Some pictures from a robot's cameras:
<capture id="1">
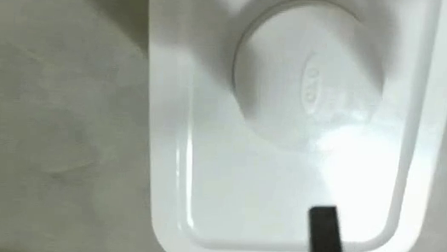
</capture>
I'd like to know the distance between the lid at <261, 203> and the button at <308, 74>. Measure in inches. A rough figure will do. Around 2 inches
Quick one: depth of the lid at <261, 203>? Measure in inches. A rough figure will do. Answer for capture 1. Around 9 inches
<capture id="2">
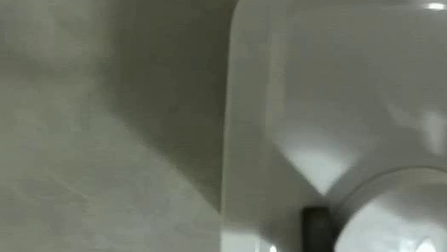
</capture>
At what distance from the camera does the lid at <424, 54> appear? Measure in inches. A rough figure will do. Around 6 inches
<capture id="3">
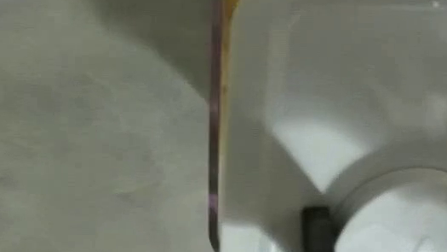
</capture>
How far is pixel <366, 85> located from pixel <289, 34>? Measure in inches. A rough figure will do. Around 1 inch
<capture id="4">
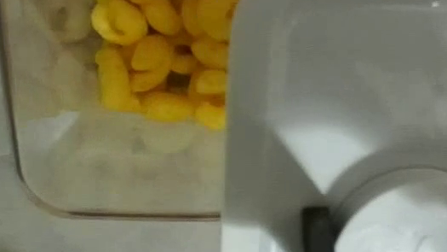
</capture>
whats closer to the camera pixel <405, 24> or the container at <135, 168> Pixel <405, 24>
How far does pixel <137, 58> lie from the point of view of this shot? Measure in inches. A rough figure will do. Around 15 inches
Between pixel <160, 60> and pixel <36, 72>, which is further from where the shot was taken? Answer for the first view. Pixel <36, 72>
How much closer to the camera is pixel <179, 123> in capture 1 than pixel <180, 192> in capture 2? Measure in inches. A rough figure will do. 4 inches
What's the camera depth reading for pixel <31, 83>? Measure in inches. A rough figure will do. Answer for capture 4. Around 16 inches
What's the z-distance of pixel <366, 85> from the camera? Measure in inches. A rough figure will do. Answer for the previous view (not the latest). Around 6 inches
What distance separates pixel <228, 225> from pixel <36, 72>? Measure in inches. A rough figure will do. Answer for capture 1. Around 8 inches
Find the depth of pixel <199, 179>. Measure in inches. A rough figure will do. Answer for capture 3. Around 16 inches
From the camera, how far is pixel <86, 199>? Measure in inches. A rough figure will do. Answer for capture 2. Around 13 inches
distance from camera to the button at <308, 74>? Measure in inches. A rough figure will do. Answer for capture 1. Around 9 inches
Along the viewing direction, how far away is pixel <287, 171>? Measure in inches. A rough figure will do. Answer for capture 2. Around 7 inches
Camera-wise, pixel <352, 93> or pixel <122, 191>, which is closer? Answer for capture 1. Pixel <352, 93>
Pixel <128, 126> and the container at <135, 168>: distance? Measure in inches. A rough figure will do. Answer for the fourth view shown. Around 1 inch
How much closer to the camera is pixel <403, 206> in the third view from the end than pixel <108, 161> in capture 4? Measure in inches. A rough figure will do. 11 inches
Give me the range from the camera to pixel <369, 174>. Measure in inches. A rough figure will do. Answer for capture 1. Around 9 inches
